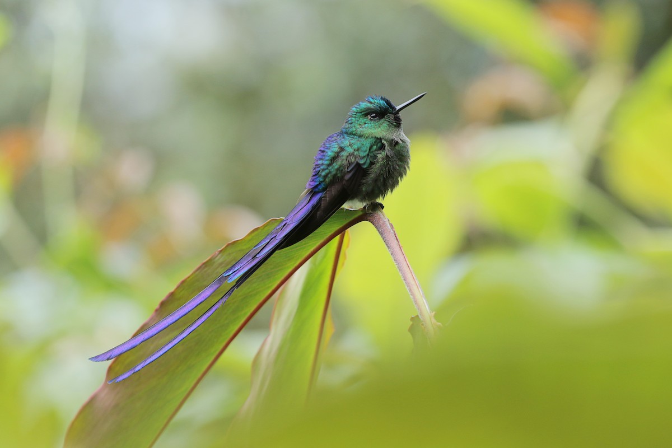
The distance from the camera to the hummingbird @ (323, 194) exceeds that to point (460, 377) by 148 mm.
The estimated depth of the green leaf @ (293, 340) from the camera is 372 mm.
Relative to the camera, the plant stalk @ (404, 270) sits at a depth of 319 mm.
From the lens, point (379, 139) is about 384 mm away.
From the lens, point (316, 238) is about 349 mm away.
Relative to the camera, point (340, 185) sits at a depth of 362 mm.
